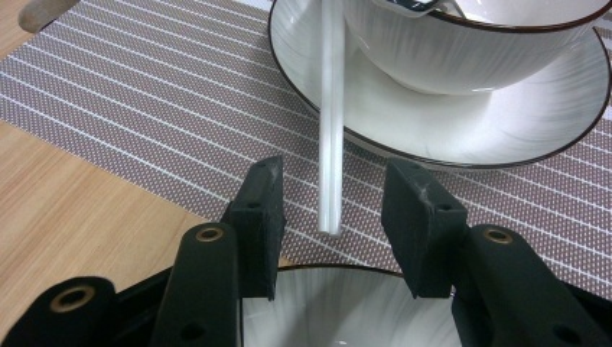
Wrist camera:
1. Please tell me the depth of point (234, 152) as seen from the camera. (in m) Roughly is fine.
roughly 0.17 m
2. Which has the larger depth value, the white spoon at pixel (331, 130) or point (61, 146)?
point (61, 146)
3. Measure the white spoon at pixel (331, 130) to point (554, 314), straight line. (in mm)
roughly 80 mm
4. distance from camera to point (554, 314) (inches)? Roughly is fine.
roughly 2 in
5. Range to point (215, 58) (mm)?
roughly 202 mm
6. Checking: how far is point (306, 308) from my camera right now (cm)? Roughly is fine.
roughly 11 cm
